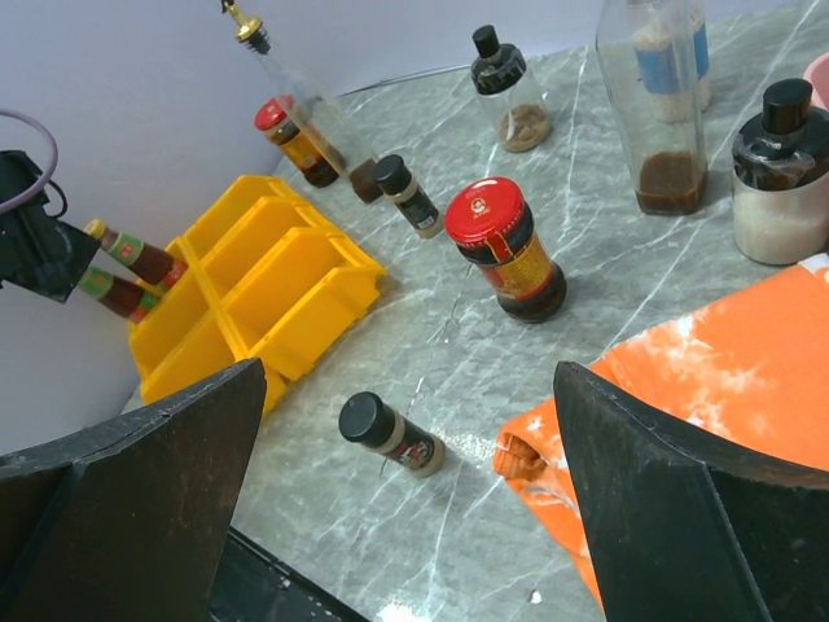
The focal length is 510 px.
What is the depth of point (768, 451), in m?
0.309
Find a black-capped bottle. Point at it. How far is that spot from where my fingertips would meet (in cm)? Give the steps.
Where the fingertips would meet: at (405, 372), depth: about 14.9 cm
Black-capped bottle: at (395, 180), depth: about 55.2 cm
Forward = object depth - fingertip depth = 55.2 - 14.9 = 40.3 cm
Right of the fingertips: about -2.5 cm
Down from the fingertips: about -15.7 cm
Total distance = sqrt(forward^2 + right^2 + down^2) = sqrt(40.3^2 + (-2.5)^2 + (-15.7)^2) = 43.3 cm
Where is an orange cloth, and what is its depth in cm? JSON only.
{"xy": [738, 368], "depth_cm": 33.7}
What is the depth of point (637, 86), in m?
0.370
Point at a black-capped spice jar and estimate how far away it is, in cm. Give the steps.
Location: (372, 424)
Edges: (382, 454), (402, 416)
Size in the image = sqrt((402 - 382)^2 + (454 - 416)^2) = 43 px
Actual size: about 3.4 cm
Depth = focal length * actual size / size in the image = 510 * 3.4 / 43 = 40.3 cm
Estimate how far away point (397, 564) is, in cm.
42.8
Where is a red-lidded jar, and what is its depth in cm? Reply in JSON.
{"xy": [490, 226], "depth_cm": 38.4}
